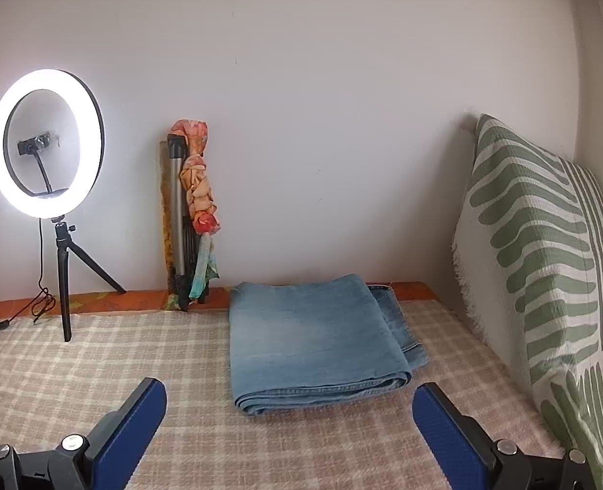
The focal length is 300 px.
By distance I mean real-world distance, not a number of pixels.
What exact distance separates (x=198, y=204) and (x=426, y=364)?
1.438ft

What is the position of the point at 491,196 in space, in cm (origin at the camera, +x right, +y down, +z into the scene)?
(35.3, -10.4, 47.4)

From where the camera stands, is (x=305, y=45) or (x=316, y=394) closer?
(x=316, y=394)

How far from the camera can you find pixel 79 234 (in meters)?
0.471

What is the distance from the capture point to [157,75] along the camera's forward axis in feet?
1.298

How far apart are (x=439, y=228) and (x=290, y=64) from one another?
453 mm

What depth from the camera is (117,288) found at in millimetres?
524

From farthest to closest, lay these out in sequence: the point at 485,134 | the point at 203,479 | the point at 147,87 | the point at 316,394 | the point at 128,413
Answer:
the point at 485,134 → the point at 147,87 → the point at 316,394 → the point at 203,479 → the point at 128,413

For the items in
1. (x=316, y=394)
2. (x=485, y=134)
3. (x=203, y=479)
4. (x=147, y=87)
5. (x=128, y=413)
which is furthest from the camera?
(x=485, y=134)

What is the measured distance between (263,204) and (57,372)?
18.06 inches

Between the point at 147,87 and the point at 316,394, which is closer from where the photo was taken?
the point at 316,394

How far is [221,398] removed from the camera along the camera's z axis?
339 millimetres

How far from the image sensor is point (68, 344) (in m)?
0.376

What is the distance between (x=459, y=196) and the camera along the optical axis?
592 millimetres

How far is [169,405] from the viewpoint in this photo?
1.032ft

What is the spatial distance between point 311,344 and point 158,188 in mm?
369

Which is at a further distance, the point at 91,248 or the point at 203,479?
the point at 91,248

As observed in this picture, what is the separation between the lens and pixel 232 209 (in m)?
0.526

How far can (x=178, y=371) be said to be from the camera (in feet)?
1.218

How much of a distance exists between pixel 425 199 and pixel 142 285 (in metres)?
0.609

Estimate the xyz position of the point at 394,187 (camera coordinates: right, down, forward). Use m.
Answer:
(0.181, -0.116, 0.563)

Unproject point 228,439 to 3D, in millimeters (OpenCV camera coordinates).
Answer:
(-83, 221, 283)

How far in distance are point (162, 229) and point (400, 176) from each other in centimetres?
46.3
